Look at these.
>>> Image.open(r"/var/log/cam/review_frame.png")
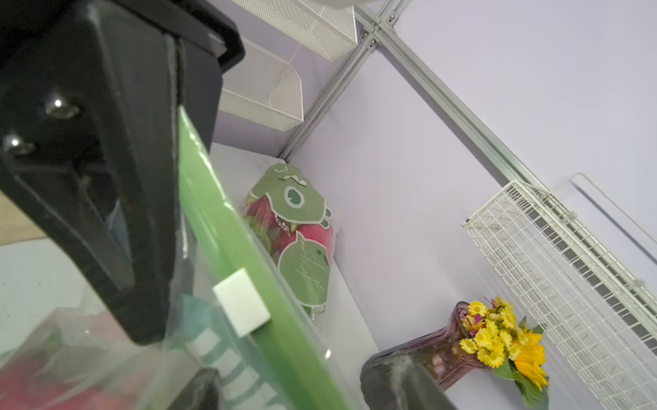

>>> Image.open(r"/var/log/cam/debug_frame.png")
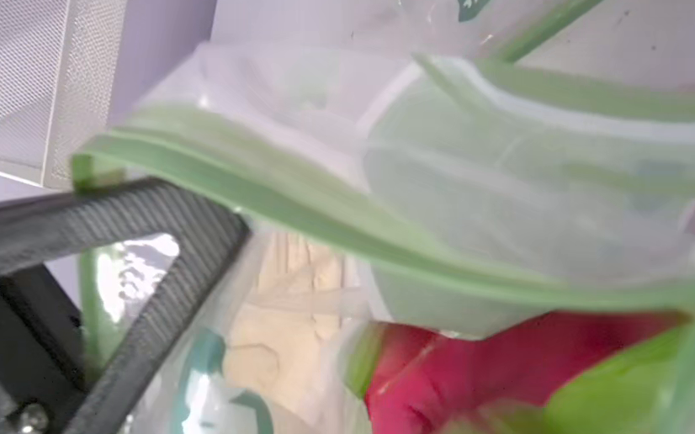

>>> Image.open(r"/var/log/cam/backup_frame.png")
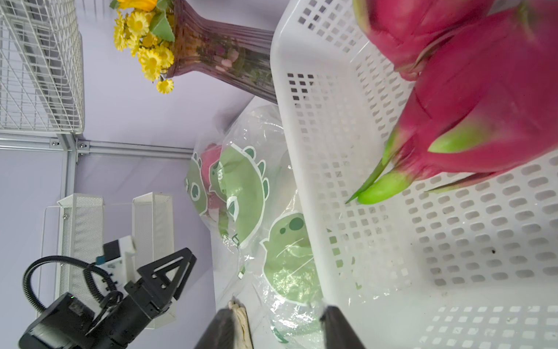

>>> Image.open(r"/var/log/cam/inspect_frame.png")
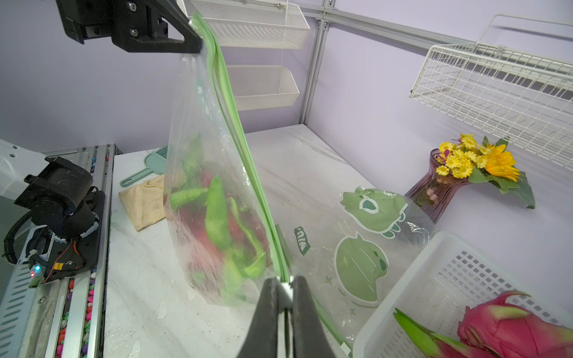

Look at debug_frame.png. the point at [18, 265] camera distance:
0.101 meters
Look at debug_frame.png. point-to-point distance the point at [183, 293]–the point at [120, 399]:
0.026 meters
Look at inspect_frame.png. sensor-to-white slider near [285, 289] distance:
0.086 meters
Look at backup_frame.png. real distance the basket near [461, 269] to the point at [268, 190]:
0.221 meters
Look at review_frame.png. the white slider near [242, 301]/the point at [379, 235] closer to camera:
the white slider near [242, 301]
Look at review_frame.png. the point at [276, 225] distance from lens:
0.575 meters
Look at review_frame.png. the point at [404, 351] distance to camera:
0.547 meters
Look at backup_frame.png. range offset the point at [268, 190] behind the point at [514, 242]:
0.142 meters
